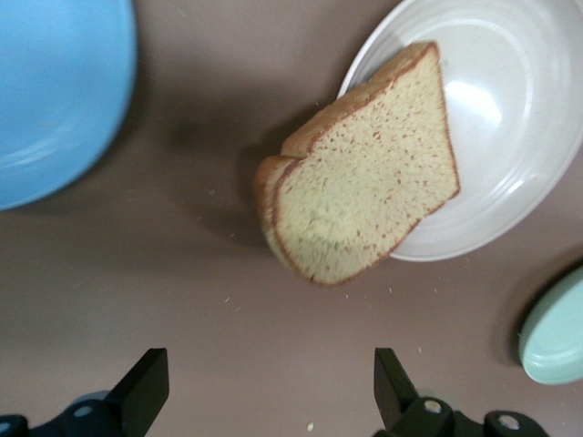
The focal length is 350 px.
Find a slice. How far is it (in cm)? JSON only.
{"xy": [364, 201], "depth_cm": 21.9}
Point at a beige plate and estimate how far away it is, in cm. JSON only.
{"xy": [519, 119], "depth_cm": 25.4}
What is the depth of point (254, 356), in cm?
32.6
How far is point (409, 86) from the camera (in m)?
0.198
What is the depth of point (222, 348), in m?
0.312
